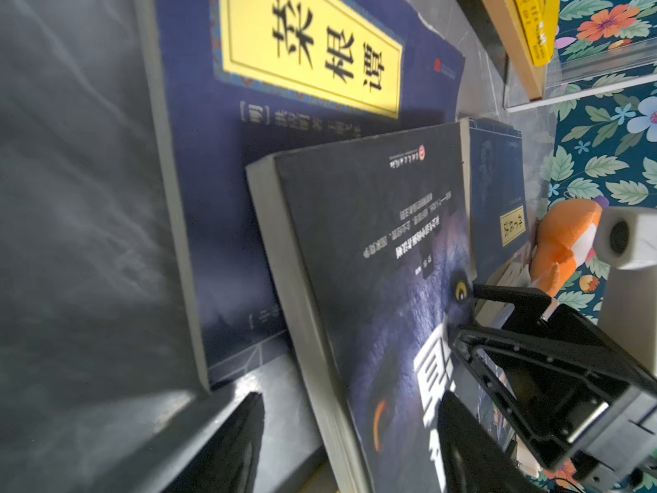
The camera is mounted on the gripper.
The sideways direction that takes the gripper away from the navy book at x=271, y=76 is right.
The translation of the navy book at x=271, y=76 that puts it where the yellow label at x=307, y=45 is, in camera coordinates, is 9 millimetres to the right, 14 millimetres up and 7 millimetres forward.
